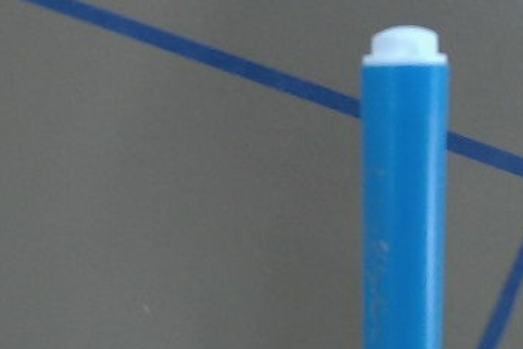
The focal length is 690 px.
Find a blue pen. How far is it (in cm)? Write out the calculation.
Pixel: (403, 69)
Endpoints: (364, 299), (441, 299)
Size in the image = 441 - 364 = 77 px
True size ~ 1.4 cm
Distance from the camera = focal length * true size / size in the image = 690 * 1.4 / 77 = 12.5 cm
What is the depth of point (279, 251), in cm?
38.2
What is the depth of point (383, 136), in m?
0.118
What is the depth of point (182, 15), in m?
0.378
